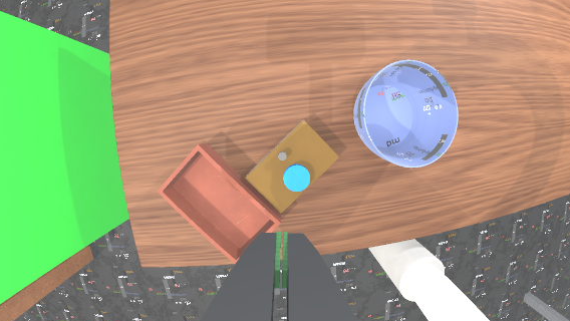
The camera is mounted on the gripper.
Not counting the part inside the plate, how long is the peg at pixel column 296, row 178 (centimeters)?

1.3 cm

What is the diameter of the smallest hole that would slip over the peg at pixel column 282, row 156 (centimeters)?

1.1 cm

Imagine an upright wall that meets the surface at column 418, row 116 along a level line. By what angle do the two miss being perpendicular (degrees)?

74°

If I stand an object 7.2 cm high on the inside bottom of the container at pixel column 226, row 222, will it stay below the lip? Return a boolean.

False

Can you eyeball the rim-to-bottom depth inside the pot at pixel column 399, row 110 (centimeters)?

10.2 cm

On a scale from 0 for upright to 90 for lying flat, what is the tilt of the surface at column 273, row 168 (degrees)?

90°

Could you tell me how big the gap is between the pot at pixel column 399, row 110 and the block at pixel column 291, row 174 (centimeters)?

3.9 cm

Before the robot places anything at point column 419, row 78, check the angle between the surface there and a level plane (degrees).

83°

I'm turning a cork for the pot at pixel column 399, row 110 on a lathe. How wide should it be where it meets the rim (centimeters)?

12.6 cm

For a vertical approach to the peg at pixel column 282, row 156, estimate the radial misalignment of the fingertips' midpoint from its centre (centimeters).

1.1 cm

